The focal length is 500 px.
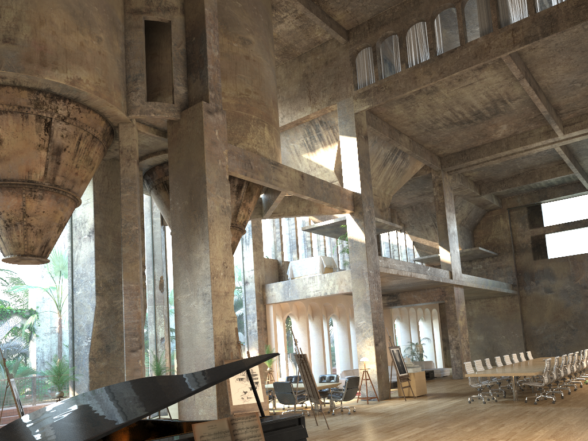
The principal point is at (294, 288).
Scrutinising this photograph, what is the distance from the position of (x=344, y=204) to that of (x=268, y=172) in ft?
11.3

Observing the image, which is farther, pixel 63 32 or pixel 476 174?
pixel 476 174

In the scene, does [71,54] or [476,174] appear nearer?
[71,54]

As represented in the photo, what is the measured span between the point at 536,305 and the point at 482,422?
2046 cm

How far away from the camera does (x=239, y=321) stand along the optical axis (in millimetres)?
59368

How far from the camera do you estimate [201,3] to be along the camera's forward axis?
10.1 meters

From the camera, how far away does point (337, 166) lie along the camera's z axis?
17.9 meters

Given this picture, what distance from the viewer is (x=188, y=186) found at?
32.1 ft

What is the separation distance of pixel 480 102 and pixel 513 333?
15.4 m

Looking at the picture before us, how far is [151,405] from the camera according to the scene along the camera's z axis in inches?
88.6

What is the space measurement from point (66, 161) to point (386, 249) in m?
19.3

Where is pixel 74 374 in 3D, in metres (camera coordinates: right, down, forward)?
(-5.06, 1.98, 11.63)

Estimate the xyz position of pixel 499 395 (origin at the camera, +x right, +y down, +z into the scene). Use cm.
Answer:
(566, 295, 1388)

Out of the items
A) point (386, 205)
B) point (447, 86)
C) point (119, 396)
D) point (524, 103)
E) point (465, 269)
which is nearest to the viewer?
point (119, 396)

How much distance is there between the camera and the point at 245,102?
12242 millimetres

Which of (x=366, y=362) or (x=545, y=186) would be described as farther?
(x=545, y=186)

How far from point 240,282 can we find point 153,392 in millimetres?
57368

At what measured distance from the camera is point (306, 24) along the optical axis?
15582 millimetres

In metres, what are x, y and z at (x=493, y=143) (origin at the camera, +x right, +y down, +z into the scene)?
(7.99, -5.82, 20.20)

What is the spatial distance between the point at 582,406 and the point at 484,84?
10042 millimetres

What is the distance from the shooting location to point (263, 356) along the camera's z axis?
2.73m

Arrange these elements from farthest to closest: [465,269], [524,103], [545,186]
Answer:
1. [465,269]
2. [545,186]
3. [524,103]

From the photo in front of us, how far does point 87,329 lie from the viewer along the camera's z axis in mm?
11378
